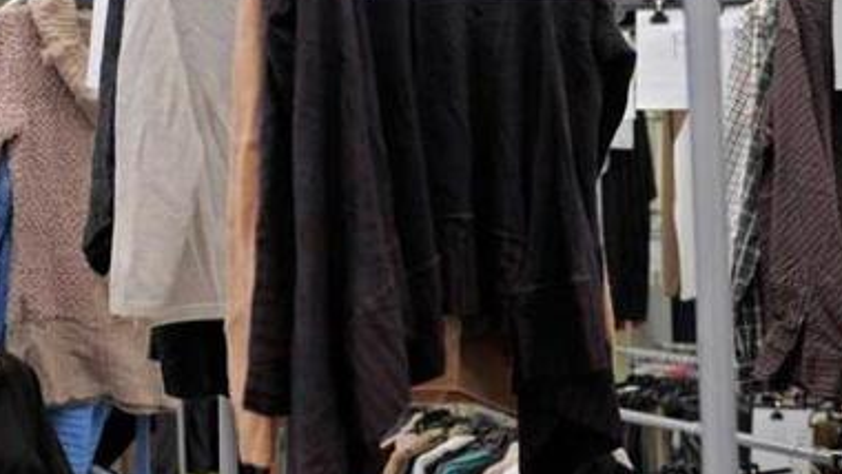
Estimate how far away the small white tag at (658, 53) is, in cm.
394.3
